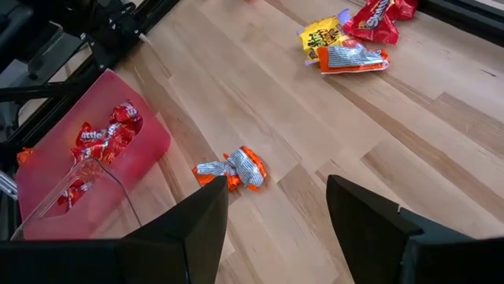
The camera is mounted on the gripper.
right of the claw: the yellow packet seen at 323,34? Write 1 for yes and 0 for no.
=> 1
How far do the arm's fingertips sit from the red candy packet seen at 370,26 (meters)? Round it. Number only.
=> 0.29
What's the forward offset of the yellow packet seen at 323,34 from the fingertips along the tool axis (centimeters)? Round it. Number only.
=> 28
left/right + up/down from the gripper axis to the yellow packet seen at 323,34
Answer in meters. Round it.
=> right 0.08 / up 0.07
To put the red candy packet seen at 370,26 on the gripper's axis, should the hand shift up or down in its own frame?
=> up
